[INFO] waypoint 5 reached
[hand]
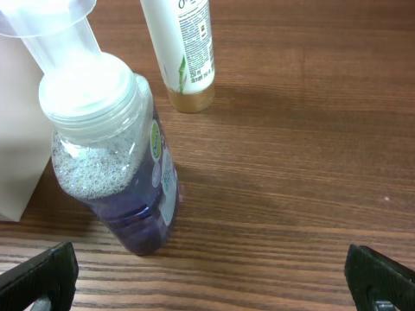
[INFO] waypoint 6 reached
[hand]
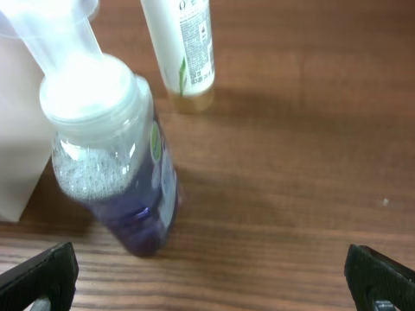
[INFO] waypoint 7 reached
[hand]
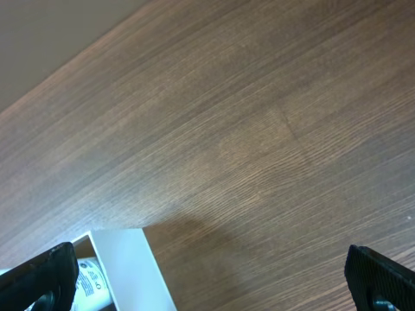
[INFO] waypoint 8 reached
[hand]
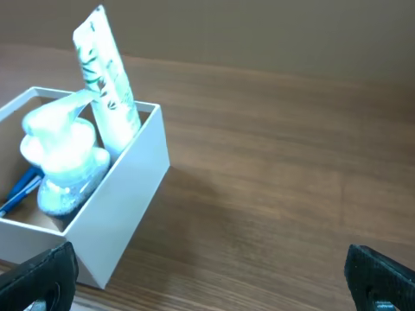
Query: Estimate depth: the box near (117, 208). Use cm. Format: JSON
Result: {"result_cm": 28.2}
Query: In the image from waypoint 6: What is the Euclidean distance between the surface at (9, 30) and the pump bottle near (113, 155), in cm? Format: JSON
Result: {"result_cm": 5.9}
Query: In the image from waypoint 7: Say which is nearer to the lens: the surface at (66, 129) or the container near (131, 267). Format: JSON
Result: {"result": "container near (131, 267)"}
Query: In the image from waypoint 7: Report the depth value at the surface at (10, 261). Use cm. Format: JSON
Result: {"result_cm": 44.8}
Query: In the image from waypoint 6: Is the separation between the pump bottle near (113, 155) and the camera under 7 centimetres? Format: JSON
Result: {"result": false}
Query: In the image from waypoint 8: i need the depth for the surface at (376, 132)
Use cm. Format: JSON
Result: {"result_cm": 45.5}
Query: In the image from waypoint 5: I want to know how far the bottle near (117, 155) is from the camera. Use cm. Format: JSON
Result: {"result_cm": 13.0}
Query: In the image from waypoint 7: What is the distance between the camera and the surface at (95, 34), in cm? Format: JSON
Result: {"result_cm": 48.6}
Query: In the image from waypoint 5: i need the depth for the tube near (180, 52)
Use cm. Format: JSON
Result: {"result_cm": 22.5}
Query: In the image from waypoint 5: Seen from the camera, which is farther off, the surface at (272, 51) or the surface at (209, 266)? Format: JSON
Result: {"result": "surface at (272, 51)"}
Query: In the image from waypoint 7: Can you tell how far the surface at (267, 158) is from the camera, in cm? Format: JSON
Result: {"result_cm": 35.6}
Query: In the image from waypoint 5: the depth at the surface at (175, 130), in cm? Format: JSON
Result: {"result_cm": 26.9}
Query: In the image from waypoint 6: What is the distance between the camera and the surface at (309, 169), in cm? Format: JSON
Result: {"result_cm": 23.6}
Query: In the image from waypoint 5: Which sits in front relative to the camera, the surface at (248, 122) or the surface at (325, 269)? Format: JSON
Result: {"result": "surface at (325, 269)"}
